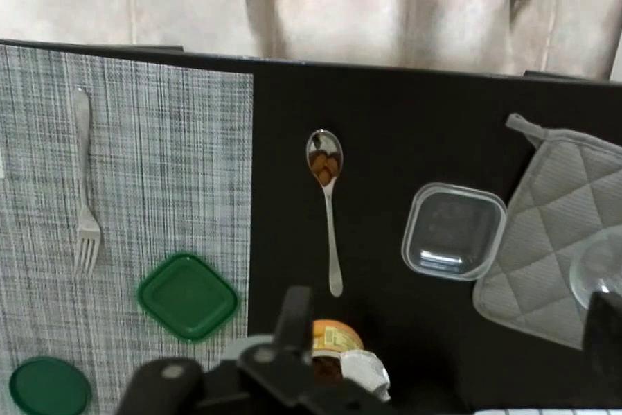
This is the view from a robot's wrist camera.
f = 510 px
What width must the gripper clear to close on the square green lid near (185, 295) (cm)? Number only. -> 9.0
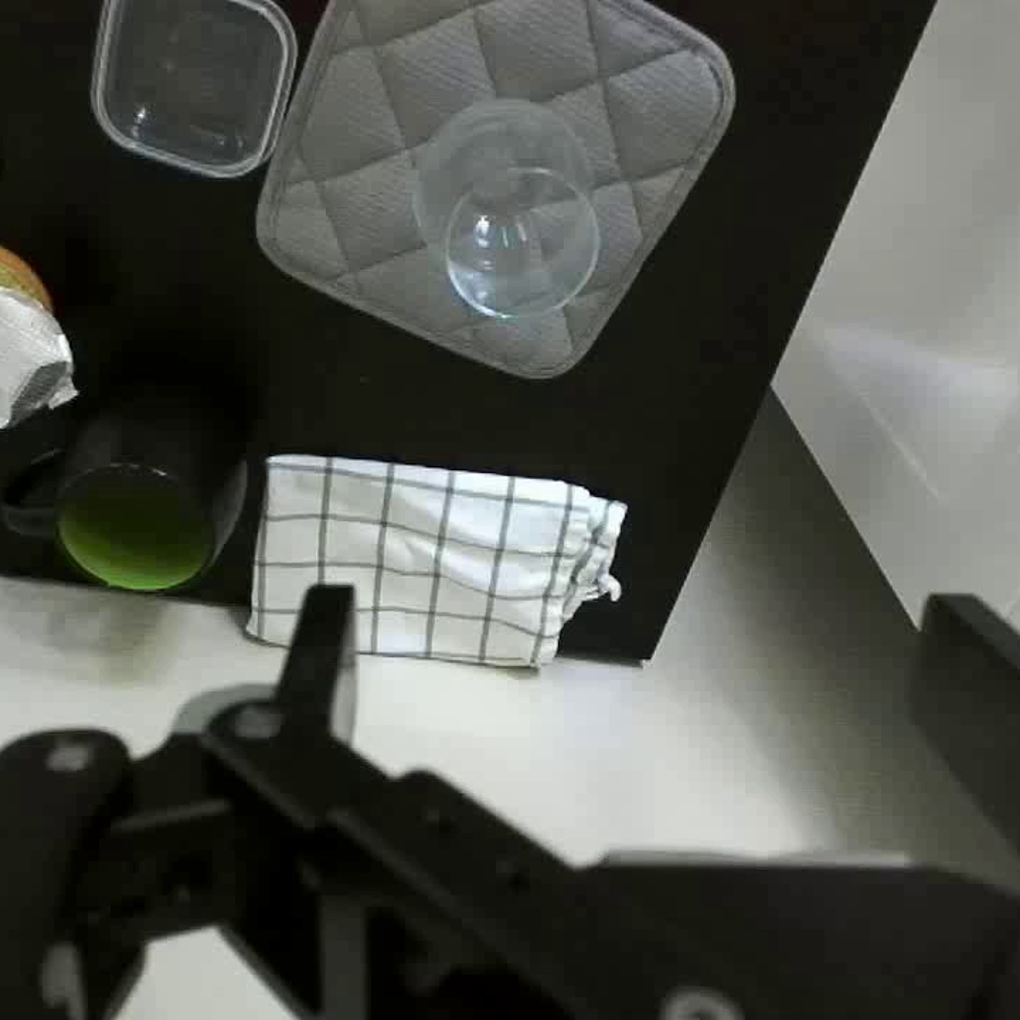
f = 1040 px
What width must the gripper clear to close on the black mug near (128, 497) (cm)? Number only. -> 9.7
